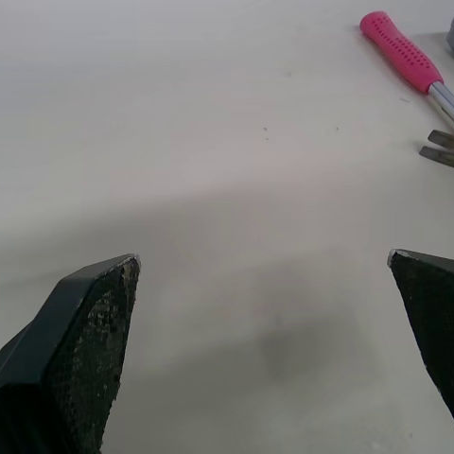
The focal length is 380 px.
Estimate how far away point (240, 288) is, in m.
0.139
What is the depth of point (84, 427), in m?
0.064
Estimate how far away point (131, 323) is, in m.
0.121
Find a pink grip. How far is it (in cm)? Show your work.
Position in the image: (406, 57)
Edges: (390, 61), (410, 43)
Span in the image = √((410 − 390)² + (61 − 43)²) = 27 px
Real span ≈ 1.8 cm
Depth = focal length × real span / span in the image = 380 × 1.8 / 27 = 25.3 cm
